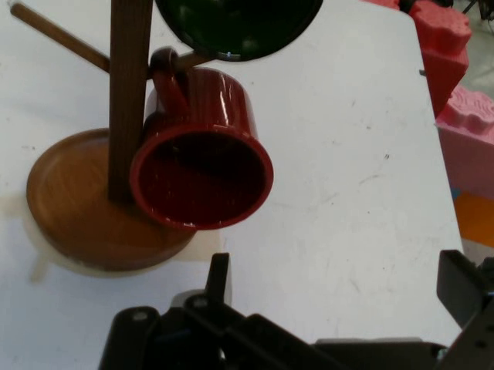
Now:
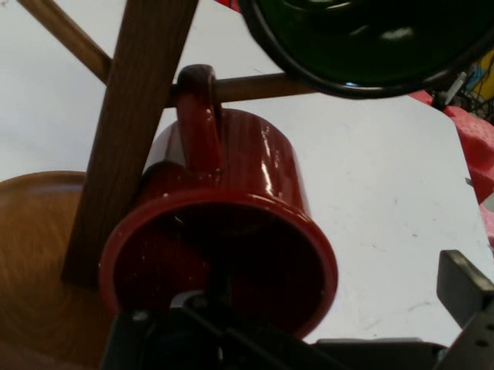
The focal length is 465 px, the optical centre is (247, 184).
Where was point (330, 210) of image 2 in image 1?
[297, 121]
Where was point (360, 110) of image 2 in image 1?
[322, 28]
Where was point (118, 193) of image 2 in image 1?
[131, 138]
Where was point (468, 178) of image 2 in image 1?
[422, 70]
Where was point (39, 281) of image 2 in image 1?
[95, 203]
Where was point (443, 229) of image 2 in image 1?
[394, 118]
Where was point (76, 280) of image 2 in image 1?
[118, 199]
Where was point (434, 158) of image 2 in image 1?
[390, 58]
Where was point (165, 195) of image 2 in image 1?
[157, 134]
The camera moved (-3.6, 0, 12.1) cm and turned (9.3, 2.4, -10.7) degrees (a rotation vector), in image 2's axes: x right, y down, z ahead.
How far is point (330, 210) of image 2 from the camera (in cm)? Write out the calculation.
Match in image 1: (297, 121)
Lens distortion: small
Corrected for the turn = (297, 121) rotated by (-9.3, -2.4, 10.7) degrees = (281, 205)
Disparity in x = 281 - 330 = -49 px
Pixels from centre = 281 - 247 = 34 px
Depth = (focal length · move right - pixels from centre · move ahead) / disparity = (465 · (-3.6) - 34 · 12.1) / (-49) = (-1674 - 411.4) / (-49) = -2085.4 / (-49) = 42.6 cm
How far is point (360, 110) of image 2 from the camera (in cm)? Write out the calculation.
Match in image 1: (322, 28)
Lens distortion: small
Corrected for the turn = (322, 28) rotated by (-9.3, -2.4, 10.7) degrees = (319, 123)
Disparity in x = 319 - 360 = -41 px
Pixels from centre = 319 - 247 = 72 px
Depth = (focal length · move right - pixels from centre · move ahead) / disparity = (465 · (-3.6) - 72 · 12.1) / (-41) = (-1674 - 871.2) / (-41) = -2545.2 / (-41) = 62.1 cm
